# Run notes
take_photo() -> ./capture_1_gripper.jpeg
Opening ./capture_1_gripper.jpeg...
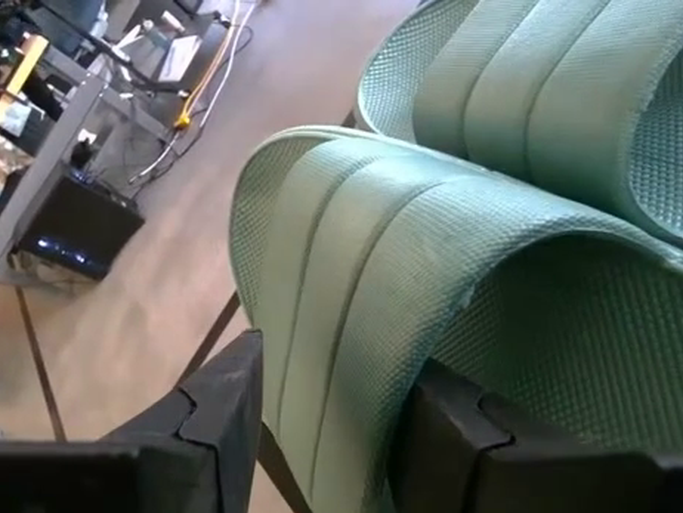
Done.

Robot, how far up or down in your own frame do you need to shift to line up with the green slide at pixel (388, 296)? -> Up: 1.9 centimetres.
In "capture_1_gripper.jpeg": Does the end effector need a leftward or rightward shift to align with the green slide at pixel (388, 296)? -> Right.
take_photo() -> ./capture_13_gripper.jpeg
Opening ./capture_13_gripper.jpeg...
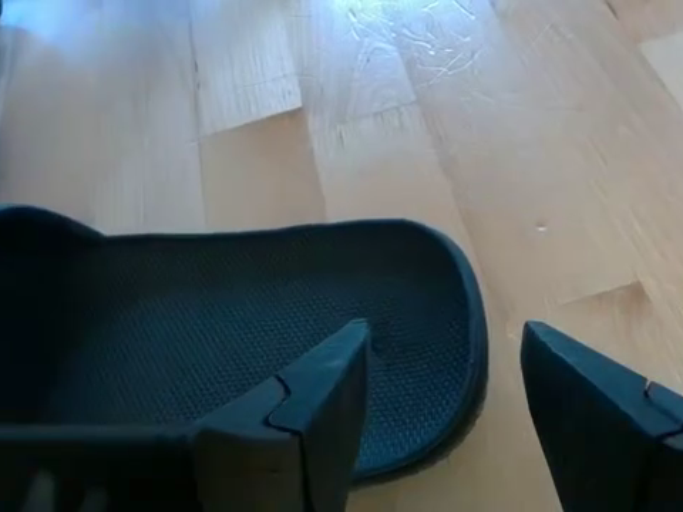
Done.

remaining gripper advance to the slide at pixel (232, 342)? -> 2.5 centimetres.
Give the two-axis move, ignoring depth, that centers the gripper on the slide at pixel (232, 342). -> Left: 6.3 centimetres, then down: 1.5 centimetres.
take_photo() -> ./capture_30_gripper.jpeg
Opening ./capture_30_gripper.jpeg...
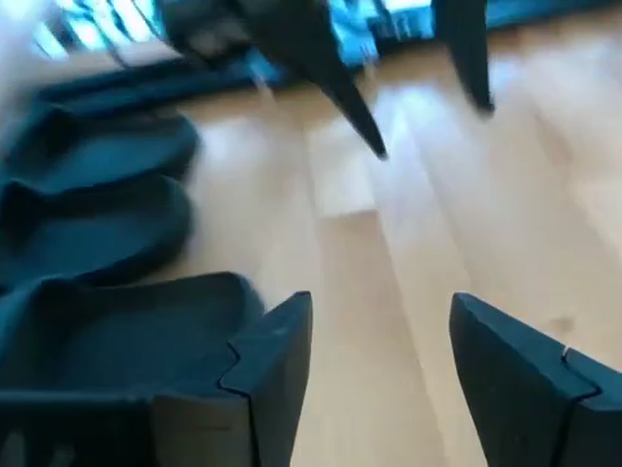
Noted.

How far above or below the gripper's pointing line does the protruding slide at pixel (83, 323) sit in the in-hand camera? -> Down: 8.3 centimetres.
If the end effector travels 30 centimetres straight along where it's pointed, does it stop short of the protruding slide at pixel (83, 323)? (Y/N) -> N.
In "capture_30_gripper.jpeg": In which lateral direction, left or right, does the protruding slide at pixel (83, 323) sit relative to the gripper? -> Left.
